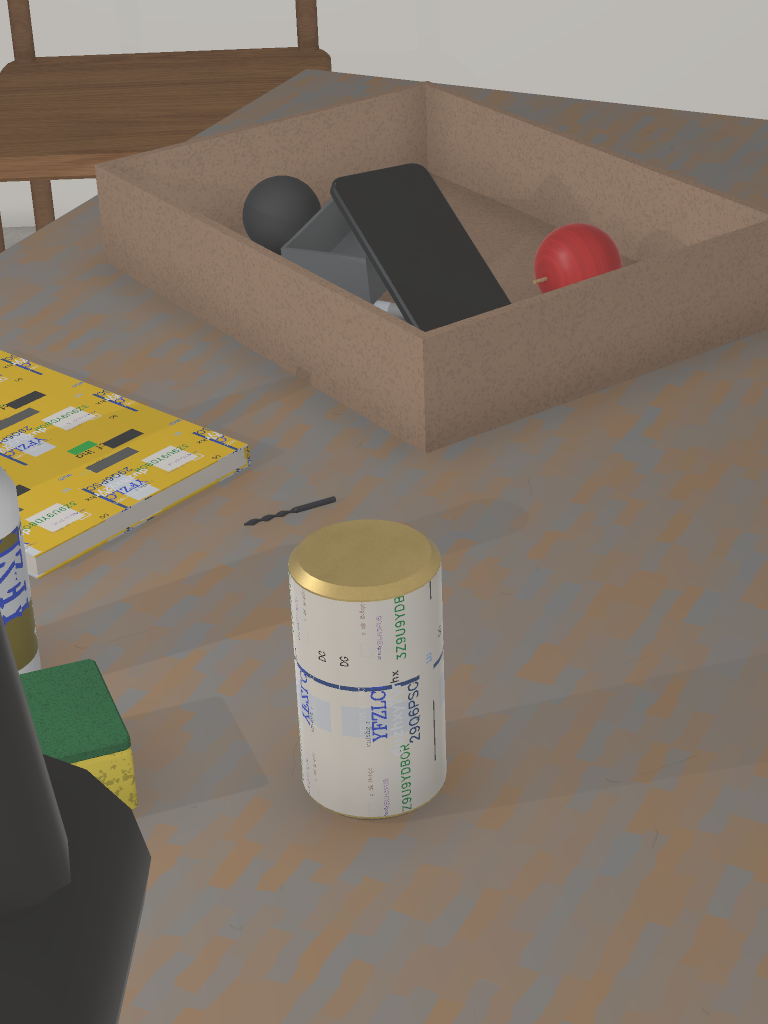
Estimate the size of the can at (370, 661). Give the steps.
Physical size ≈ 13.4 cm
Edges: (361, 520), (381, 819)
Apparent size = √((381 - 361)² + (819 - 520)²) = 300 px
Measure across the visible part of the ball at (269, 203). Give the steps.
Physical size ≈ 4.6 cm
Edges: (252, 189), (299, 229)
Apparent size = √((299 - 252)² + (229 - 189)²) = 62 px
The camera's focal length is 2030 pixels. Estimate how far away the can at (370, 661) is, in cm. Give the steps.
Distance = focal length · physical size / apparent size = 2030 · 13.4 / 300 = 90.7 cm
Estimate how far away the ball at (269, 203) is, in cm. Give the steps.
Distance = focal length · physical size / apparent size = 2030 · 4.6 / 62 = 150.6 cm
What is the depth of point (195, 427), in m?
1.228
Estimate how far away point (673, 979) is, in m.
0.813
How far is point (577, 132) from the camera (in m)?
1.726
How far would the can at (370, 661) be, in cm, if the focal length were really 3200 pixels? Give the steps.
Distance = focal length · physical size / apparent size = 3200 · 13.4 / 300 = 142.9 cm
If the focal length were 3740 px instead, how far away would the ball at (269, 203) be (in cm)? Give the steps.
Distance = focal length · physical size / apparent size = 3740 · 4.6 / 62 = 277.5 cm
